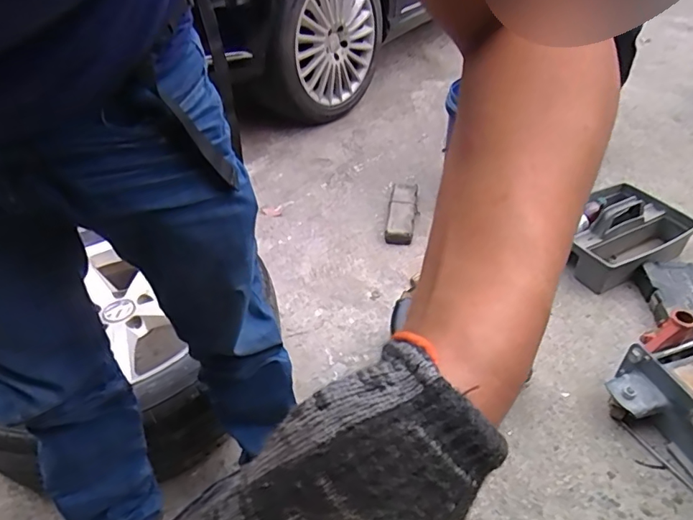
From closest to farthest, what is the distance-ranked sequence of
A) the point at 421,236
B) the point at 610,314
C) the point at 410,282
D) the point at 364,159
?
the point at 610,314, the point at 410,282, the point at 421,236, the point at 364,159

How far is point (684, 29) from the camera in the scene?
5.256ft

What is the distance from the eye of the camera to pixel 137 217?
540 millimetres

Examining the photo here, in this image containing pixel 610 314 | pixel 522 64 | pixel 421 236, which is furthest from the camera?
pixel 421 236

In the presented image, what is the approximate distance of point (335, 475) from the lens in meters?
0.146

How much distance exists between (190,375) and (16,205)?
554mm

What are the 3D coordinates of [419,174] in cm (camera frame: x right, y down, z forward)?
(25.9, -30.5, 175.6)

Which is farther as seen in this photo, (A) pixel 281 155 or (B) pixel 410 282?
(A) pixel 281 155

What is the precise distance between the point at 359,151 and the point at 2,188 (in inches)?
60.15

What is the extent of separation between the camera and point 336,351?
49.74 inches

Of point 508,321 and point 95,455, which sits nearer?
point 508,321

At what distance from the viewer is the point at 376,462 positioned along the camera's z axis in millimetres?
146

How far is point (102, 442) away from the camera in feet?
2.581

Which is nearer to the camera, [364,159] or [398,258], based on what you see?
[398,258]

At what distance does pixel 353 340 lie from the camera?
1.286 m

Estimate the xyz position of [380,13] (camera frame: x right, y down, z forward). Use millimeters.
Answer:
(131, -942, 1895)

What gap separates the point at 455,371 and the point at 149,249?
0.517m

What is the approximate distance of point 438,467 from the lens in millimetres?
148

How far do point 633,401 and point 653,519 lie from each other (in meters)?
0.203

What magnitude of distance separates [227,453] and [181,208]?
28.50 inches

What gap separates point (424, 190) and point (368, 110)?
58.3 centimetres

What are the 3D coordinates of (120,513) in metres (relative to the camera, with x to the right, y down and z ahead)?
(-0.371, 0.417, 0.839)

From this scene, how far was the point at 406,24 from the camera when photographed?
2.448 m
